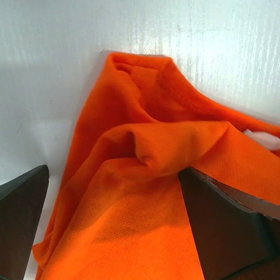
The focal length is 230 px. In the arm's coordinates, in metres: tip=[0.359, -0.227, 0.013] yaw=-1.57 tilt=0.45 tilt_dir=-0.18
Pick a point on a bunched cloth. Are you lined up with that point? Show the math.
Bunched cloth: at (161, 175)
Where the gripper would land: (112, 169)
Offset right in the image ≈ 0.024 m
Offset up in the image ≈ 0.012 m (measured parallel to the ground, though from here the point appears below the landing spot)
Image right, in the arm's axes = (cos(yaw), sin(yaw)) = (cos(-1.57), sin(-1.57)) = (0.001, -1.000)
Image up, in the arm's axes = (-sin(yaw), cos(yaw)) = (1.000, 0.001)
Move = offset right × image right + offset up × image up = 0.024 × (0.001, -1.000) + 0.012 × (1.000, 0.001) = (0.012, -0.024) m
Goal = tip + move = (0.359, -0.227) + (0.012, -0.024) = (0.371, -0.251) m
Distance to move = √(0.012² + (-0.024)²) = 0.027 m
Lined up (within 0.02 m)? 0.027 ≥ 0.02, so no
